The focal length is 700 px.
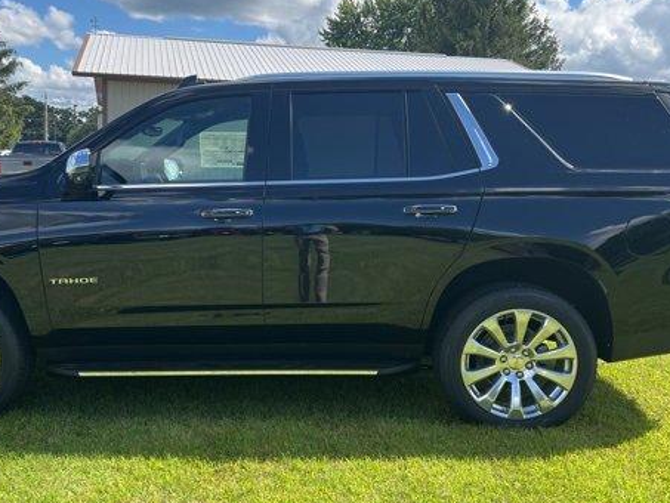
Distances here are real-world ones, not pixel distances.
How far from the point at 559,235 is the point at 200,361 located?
203 cm

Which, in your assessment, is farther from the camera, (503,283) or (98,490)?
(503,283)

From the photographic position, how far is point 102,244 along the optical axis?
3632mm

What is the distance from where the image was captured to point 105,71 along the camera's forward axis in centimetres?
1905

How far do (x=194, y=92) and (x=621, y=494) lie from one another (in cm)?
292

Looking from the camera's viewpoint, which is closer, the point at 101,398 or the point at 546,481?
the point at 546,481

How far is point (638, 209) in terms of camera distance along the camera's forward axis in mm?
3822

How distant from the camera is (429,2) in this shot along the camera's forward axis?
4604 cm

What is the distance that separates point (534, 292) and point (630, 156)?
891 millimetres

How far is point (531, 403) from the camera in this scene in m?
3.93

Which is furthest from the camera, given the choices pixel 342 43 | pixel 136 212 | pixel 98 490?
pixel 342 43

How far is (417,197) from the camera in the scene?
12.3ft

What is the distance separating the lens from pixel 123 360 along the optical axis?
3.78m

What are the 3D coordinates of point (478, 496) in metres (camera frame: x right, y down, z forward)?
(0.63, 1.07, 3.12)

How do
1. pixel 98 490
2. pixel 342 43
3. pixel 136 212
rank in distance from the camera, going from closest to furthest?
1. pixel 98 490
2. pixel 136 212
3. pixel 342 43

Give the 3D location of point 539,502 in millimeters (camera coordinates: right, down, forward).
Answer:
(880, 1086, 3095)

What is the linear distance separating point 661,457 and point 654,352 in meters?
0.61

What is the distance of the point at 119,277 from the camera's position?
366cm

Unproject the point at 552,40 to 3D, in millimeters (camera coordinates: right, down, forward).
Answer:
(13264, -12908, 44402)

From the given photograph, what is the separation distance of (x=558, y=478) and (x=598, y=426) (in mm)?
784

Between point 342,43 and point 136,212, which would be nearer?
point 136,212

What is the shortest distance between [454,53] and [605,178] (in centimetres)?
3971

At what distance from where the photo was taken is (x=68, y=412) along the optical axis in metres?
3.95
